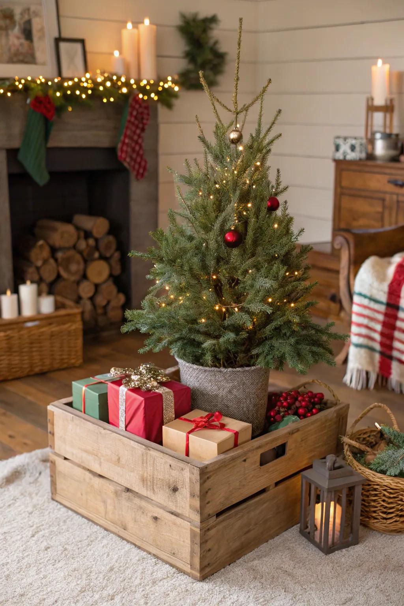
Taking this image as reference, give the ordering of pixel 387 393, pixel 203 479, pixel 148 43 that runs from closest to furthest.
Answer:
pixel 203 479, pixel 387 393, pixel 148 43

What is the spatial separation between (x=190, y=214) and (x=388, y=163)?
84.9 inches

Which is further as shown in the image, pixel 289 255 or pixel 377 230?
pixel 377 230

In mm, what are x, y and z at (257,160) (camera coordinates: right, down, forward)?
(179, -461, 2264)

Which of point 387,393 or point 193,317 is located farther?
point 387,393

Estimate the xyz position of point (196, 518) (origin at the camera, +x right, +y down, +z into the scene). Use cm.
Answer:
(-2, 60, 195)

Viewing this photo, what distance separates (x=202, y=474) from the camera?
1.92 meters

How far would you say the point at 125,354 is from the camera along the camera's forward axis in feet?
13.5

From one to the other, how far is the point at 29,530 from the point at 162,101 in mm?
2894

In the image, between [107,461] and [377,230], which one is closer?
[107,461]

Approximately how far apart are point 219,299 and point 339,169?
2.39 meters

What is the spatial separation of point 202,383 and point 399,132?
9.00 feet

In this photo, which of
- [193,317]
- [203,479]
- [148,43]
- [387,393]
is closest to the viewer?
[203,479]

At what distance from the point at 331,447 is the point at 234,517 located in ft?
1.74

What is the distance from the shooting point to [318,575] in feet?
6.63

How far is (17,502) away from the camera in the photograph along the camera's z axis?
2.43 metres

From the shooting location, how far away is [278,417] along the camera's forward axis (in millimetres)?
2371

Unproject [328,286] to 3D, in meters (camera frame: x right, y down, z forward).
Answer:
(0.80, -0.11, 4.39)

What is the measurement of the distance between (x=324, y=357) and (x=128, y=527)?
32.5 inches

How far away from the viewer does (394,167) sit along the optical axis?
159 inches

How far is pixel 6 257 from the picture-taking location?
3932mm

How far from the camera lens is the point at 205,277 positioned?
2.27m

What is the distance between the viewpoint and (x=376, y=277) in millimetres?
3506
